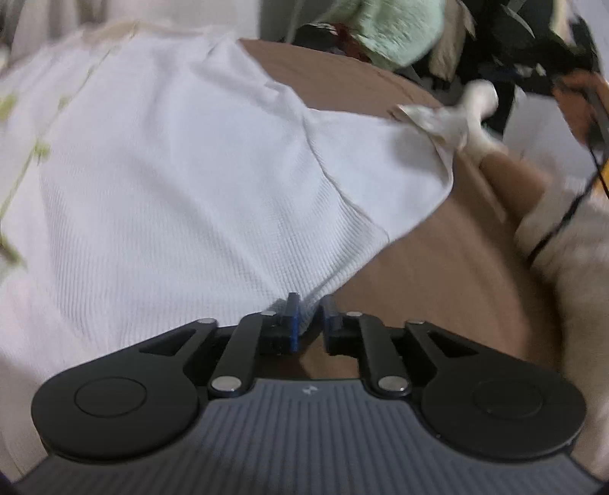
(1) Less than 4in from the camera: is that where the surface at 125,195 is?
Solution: no
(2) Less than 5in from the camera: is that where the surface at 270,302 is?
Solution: no
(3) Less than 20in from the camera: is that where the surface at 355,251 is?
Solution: yes
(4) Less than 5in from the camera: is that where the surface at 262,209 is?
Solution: no
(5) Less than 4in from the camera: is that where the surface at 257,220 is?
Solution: no
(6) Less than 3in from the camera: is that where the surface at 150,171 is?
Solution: no
